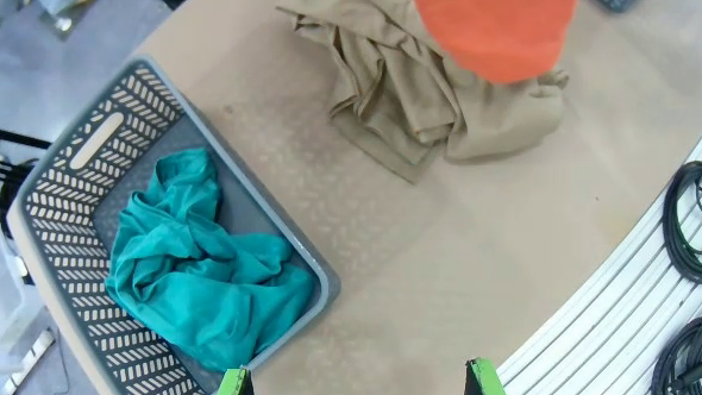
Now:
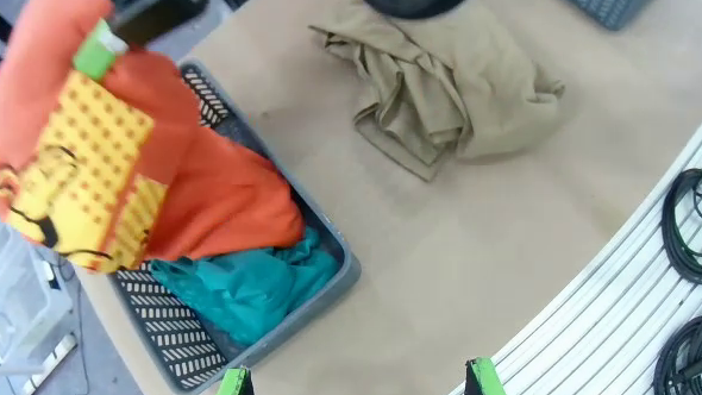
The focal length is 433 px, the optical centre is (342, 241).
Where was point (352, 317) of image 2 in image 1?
[332, 337]
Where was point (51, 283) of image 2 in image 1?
[25, 279]
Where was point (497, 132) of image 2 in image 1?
[494, 129]
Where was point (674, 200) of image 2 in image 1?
[676, 195]
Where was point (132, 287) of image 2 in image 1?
[90, 315]
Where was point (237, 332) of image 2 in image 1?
[206, 360]
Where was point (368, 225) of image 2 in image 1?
[347, 235]
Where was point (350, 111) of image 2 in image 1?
[324, 104]
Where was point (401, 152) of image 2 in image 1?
[383, 151]
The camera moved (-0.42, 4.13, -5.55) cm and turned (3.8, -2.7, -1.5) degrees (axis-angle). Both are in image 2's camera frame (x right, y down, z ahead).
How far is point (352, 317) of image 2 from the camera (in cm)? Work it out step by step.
In image 1: (332, 337)
Lens distortion: small
Without the rotation = (332, 337) rotated by (-3.8, 2.7, 1.5) degrees = (349, 368)
Disparity in y = 368 - 317 = 51 px
Pixels from centre = 368 - 241 = 127 px
Depth = (focal length * move down - pixels from centre * move ahead) / disparity = (433 * 4.13 - 127 * (-5.55)) / 51 = (1788.29 - (-704.85)) / 51 = 2493.14 / 51 = 48.9 cm
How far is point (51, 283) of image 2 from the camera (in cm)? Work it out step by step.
In image 1: (25, 279)
Lens distortion: too large to triangulate
Depth by eye: about 153.9 cm
